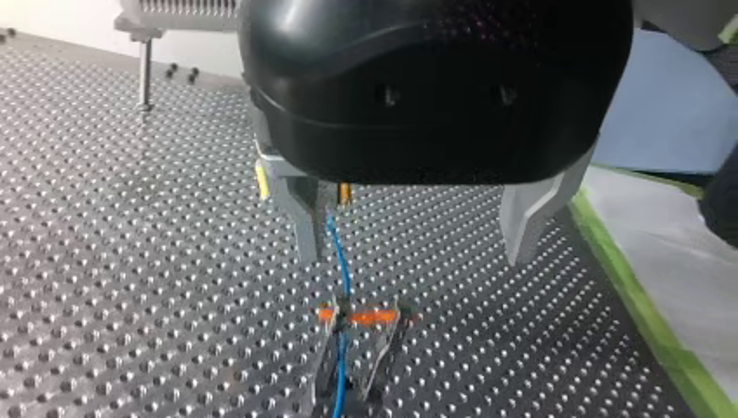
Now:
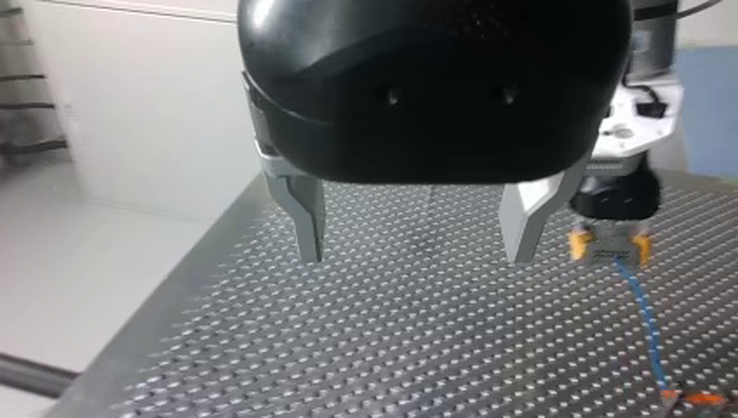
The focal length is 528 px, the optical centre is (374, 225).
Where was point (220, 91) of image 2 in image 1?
out of view
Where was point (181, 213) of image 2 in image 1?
out of view
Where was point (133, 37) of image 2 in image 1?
out of view
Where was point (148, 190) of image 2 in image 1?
out of view
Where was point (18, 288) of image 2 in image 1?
out of view
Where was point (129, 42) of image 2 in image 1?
out of view
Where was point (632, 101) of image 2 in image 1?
out of view
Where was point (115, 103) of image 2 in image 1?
out of view
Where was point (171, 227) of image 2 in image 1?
out of view
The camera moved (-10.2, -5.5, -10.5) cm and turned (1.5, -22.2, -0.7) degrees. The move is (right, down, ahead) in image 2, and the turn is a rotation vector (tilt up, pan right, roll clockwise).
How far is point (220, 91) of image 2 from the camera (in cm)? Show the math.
Same point in image 1: out of view, so can't triangulate
Depth ~ 150.1 cm
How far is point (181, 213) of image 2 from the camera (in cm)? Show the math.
Same point in image 1: out of view, so can't triangulate
Depth ~ 181.8 cm
